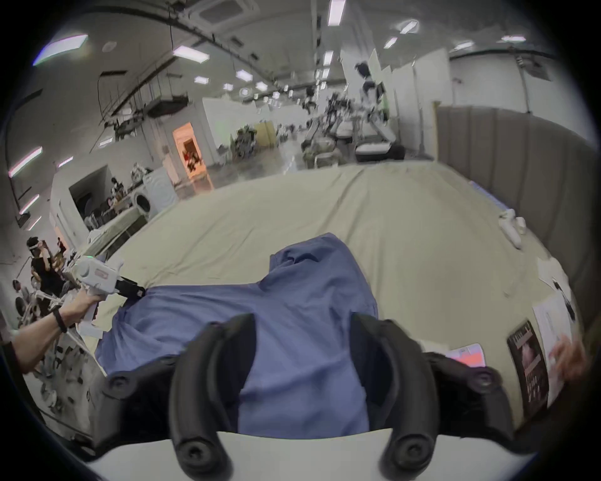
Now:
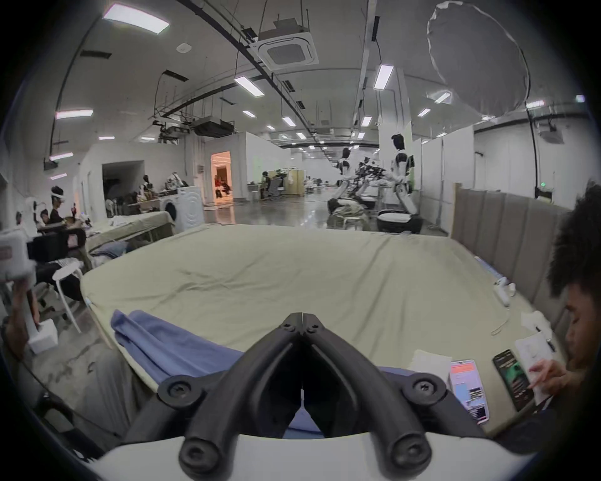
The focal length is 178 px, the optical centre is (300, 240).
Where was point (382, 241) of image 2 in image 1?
[354, 174]
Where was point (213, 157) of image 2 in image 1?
[175, 134]
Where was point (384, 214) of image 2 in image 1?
[361, 146]
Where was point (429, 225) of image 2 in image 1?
[412, 152]
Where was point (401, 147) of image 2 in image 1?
[367, 74]
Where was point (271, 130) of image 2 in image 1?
[229, 89]
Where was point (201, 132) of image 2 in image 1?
[155, 114]
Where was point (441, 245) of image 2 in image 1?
[426, 170]
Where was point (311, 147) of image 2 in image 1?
[275, 95]
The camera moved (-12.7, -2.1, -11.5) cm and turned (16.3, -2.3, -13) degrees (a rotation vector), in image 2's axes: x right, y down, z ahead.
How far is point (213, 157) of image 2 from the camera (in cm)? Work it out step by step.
Match in image 1: (175, 134)
Lens distortion: too large to triangulate
Depth ≈ 714.8 cm
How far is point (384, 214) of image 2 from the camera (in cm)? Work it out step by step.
Match in image 1: (361, 146)
Lens distortion: too large to triangulate
Depth ≈ 249.8 cm
